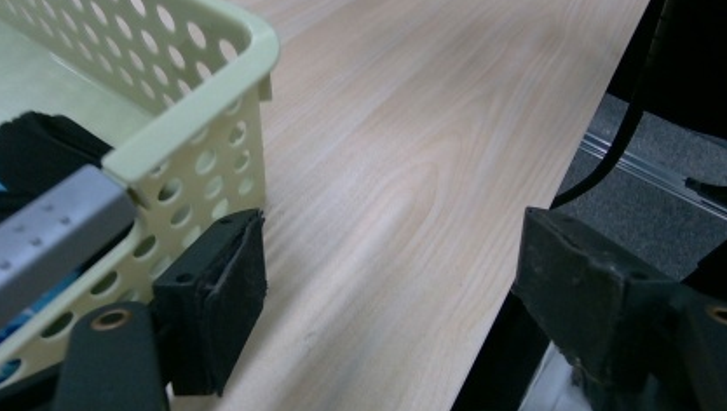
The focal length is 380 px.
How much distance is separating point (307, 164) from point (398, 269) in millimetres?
71

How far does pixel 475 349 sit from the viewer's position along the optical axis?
0.154 m

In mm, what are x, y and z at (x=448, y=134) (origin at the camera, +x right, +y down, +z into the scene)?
(50, -41, 222)

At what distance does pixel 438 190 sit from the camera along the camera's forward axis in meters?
0.198

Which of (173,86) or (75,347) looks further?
(173,86)

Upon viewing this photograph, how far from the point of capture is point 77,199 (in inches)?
3.03

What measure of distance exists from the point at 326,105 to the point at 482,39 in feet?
0.476

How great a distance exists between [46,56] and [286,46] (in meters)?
0.136

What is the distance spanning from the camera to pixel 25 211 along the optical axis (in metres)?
0.074

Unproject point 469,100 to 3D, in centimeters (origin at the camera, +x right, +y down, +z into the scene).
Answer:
(6.8, -6.8, 24.3)

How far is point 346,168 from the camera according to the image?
198 millimetres

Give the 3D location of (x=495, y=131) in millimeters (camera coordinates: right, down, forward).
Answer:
(80, -45, 229)

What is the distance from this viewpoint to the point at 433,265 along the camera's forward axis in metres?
0.173

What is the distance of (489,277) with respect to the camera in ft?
0.568

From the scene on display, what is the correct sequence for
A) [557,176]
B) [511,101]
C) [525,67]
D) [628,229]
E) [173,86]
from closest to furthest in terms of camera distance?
[173,86] → [557,176] → [511,101] → [525,67] → [628,229]

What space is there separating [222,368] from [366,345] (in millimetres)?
87

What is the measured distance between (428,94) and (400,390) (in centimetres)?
17.3

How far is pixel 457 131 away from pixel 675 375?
6.99 inches

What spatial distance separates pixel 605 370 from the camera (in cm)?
6.9

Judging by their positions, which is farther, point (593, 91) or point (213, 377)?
point (593, 91)

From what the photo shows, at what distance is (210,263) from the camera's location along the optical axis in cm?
7.1

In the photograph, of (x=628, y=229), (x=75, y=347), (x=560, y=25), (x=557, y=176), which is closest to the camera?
(x=75, y=347)

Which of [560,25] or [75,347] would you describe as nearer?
[75,347]
